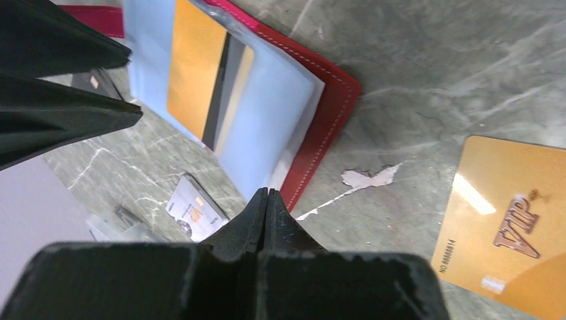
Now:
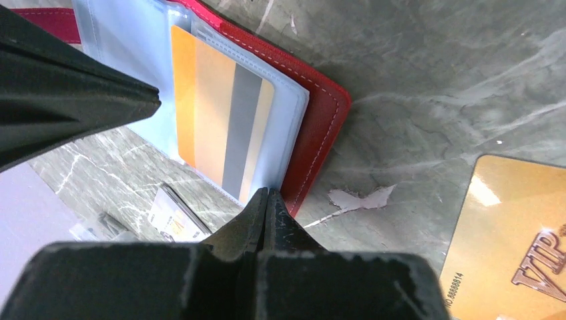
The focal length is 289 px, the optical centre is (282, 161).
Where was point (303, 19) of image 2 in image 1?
[329, 27]
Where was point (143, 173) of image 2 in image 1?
[166, 163]
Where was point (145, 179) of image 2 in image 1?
[167, 169]
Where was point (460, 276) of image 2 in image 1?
[452, 242]
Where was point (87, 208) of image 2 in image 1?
[100, 202]
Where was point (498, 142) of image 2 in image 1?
[481, 125]
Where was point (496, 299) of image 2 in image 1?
[482, 261]
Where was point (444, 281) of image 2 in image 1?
[439, 249]
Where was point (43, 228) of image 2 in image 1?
[55, 221]
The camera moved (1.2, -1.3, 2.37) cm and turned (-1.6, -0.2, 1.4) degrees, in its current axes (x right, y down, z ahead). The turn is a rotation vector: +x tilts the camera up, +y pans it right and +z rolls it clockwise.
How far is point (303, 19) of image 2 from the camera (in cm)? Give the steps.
Match in image 1: (329, 27)
Lens distortion: small
With the camera's turn undone = (329, 27) rotated by (1.6, 0.2, -1.4) degrees = (327, 16)
Parallax in x = 327 - 303 = 24 px
Pixels from centre = 327 - 282 = 45 px
Depth = (focal length * move right - pixels from centre * move ahead) / parallax = (289 * 1.2 - 45 * 2.37) / 24 = (346.8 - 106.65) / 24 = 240.15 / 24 = 10.0 cm
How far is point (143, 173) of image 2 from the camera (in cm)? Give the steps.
Match in image 1: (166, 163)
Lens distortion: small
With the camera's turn undone = (166, 163) rotated by (1.6, 0.2, -1.4) degrees = (167, 158)
Parallax in x = 167 - 143 = 24 px
Pixels from centre = 167 - 282 = -115 px
Depth = (focal length * move right - pixels from centre * move ahead) / parallax = (289 * 1.2 - (-115) * 2.37) / 24 = (346.8 - (-272.55)) / 24 = 619.35 / 24 = 25.8 cm
